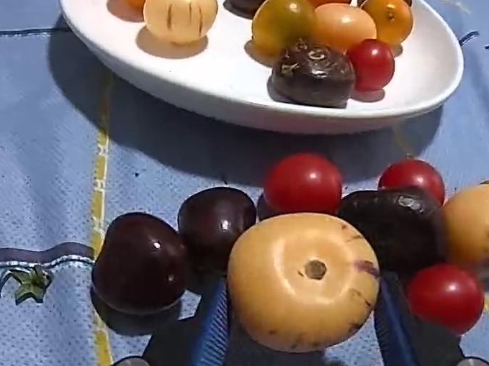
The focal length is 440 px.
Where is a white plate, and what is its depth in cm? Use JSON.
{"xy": [441, 92], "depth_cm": 22.1}
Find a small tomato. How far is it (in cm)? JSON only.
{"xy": [444, 296], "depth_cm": 14.6}
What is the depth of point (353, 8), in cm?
26.0
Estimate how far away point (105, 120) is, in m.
0.20
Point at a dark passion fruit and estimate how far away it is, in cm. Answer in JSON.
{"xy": [390, 226], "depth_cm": 15.6}
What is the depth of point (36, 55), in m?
0.21
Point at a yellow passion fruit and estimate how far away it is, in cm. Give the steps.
Location: (303, 282)
Edge pixels: (227, 283), (378, 283)
Size in pixels = 378 - 227 = 151 px
Real size ≈ 3.9 cm
Distance from the camera = focal length · real size / size in pixels = 440 · 3.9 / 151 = 11.4 cm
